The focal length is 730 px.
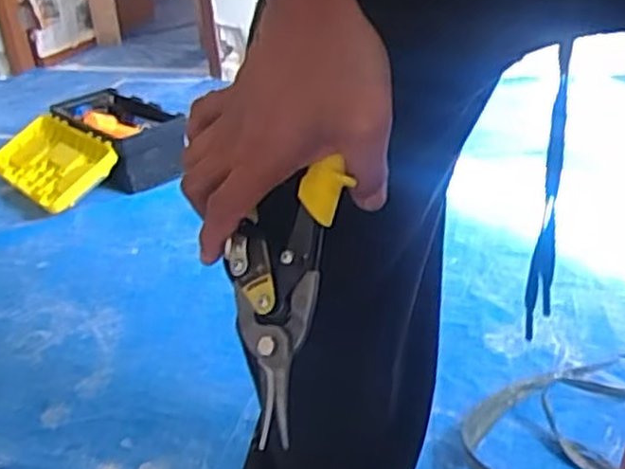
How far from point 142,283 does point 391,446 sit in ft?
2.665

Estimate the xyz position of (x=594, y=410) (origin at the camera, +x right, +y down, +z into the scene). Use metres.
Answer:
(0.367, 0.232, 0.975)

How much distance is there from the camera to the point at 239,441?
960 millimetres

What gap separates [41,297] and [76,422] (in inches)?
14.43

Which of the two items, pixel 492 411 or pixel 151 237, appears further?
pixel 151 237

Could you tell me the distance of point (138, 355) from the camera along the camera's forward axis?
114.7 centimetres

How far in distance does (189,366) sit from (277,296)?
724 mm

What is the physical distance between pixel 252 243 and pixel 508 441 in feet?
2.082

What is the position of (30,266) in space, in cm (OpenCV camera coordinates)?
(-56.1, 6.5, 140.7)

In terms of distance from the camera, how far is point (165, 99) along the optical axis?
2338 millimetres

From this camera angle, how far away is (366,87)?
1.356 feet

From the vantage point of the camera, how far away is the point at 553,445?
0.922 m

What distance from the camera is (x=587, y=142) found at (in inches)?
81.74

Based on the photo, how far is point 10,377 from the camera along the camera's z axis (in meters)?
1.119

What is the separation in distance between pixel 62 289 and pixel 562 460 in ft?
2.954

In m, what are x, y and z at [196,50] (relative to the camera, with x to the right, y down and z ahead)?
(-0.455, -0.712, 2.799)

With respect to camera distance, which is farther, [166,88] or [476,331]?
[166,88]

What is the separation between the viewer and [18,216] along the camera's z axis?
1.620 metres

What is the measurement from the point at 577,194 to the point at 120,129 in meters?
1.240

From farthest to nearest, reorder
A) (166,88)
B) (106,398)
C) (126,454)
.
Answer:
1. (166,88)
2. (106,398)
3. (126,454)

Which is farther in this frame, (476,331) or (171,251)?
(171,251)

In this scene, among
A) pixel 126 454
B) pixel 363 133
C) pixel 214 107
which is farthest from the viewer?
pixel 126 454

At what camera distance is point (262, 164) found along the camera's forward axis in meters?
0.427
